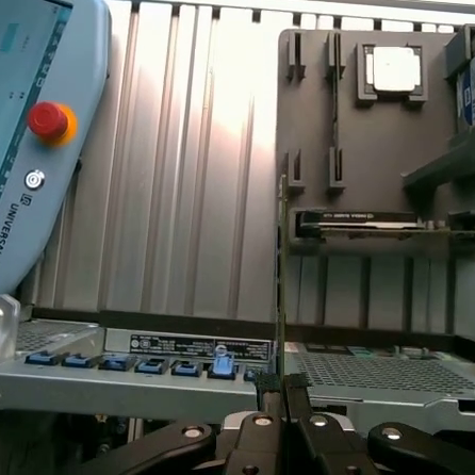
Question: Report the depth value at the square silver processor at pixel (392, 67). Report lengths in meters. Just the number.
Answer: 0.384

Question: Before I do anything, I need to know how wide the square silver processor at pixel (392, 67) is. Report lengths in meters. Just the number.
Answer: 0.051

